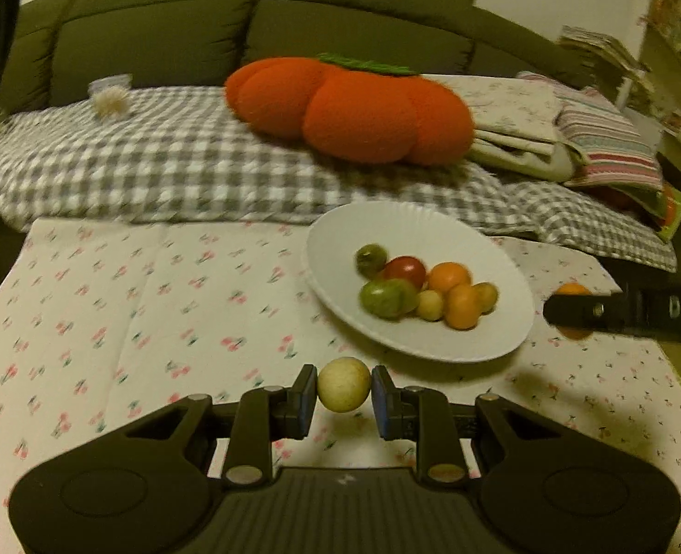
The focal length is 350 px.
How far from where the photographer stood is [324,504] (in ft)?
0.17

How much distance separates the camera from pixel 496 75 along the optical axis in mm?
783

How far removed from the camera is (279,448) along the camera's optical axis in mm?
188

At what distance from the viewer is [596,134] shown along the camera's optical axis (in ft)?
1.75

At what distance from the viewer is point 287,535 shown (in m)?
0.04

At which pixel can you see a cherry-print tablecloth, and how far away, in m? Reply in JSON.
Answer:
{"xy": [118, 315], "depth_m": 0.238}

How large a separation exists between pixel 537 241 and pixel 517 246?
0.05m

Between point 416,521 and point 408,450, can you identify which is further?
point 408,450

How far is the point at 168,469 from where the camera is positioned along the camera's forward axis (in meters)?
0.06

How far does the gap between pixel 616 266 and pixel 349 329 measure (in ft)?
1.90

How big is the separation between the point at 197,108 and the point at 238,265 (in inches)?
14.71

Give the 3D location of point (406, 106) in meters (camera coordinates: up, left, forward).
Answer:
(0.199, -0.076, 0.361)

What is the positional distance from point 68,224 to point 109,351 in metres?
0.20

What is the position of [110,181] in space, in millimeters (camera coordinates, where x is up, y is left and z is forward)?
(110, 257, 313)

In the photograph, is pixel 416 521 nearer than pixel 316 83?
Yes

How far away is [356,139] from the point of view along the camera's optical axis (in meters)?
0.35

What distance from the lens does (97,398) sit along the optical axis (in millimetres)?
180

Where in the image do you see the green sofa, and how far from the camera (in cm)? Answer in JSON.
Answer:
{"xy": [164, 42], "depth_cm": 61.4}

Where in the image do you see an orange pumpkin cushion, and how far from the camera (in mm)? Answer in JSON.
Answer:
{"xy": [349, 109], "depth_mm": 337}

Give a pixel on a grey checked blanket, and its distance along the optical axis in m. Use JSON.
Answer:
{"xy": [131, 167], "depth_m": 0.323}

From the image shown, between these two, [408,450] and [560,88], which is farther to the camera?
[560,88]
